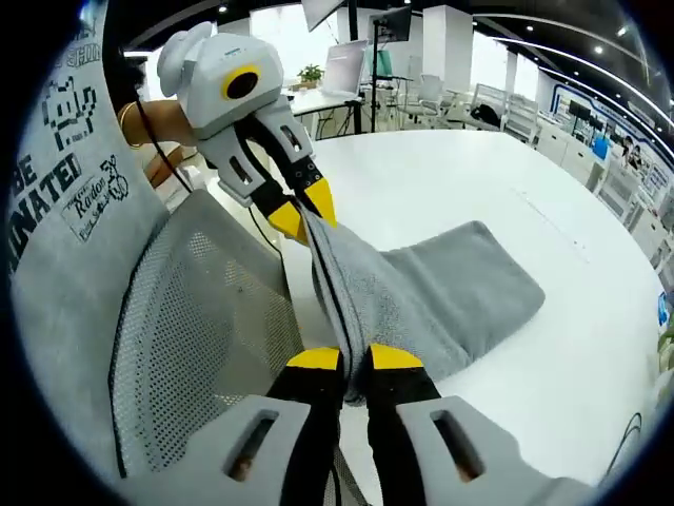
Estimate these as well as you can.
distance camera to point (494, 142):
28 in
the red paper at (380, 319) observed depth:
not in this picture
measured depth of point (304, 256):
13 in
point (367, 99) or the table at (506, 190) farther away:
point (367, 99)
